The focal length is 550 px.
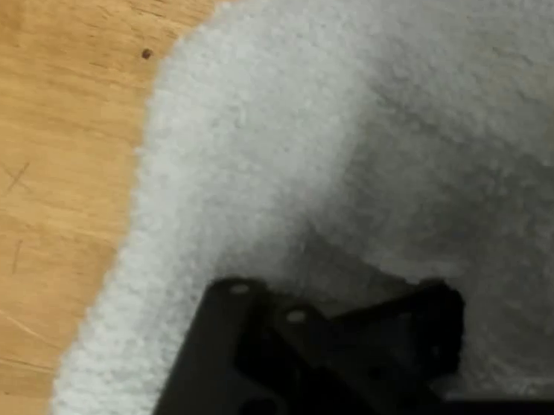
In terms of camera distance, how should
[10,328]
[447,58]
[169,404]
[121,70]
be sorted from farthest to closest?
[10,328] > [121,70] > [447,58] > [169,404]

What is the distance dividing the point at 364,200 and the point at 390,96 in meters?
0.025

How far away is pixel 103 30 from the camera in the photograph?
0.253 meters

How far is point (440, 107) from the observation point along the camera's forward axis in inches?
4.57

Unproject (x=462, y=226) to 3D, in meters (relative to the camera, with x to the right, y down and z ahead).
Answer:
(0.042, 0.004, 0.119)

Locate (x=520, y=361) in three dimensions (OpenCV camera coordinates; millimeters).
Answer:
(53, 34, 113)

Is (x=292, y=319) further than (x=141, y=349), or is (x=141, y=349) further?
(x=141, y=349)

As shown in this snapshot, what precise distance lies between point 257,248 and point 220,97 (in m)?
0.038

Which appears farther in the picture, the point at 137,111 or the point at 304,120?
the point at 137,111

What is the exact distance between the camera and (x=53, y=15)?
0.828 ft

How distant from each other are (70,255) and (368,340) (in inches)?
8.06

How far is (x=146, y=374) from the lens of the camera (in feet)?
0.436

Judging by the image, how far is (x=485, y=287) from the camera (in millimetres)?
116

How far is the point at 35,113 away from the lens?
0.263 metres

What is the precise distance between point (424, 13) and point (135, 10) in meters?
0.164

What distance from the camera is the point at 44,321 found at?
28.9cm

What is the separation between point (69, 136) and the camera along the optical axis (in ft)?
0.870

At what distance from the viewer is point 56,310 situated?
11.30 inches

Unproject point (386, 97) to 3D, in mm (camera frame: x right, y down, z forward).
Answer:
(25, -25, 121)

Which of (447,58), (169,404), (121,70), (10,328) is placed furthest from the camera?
(10,328)

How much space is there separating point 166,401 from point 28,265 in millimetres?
212

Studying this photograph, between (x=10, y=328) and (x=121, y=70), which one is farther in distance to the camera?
(x=10, y=328)

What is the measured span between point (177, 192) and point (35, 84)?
0.155 metres
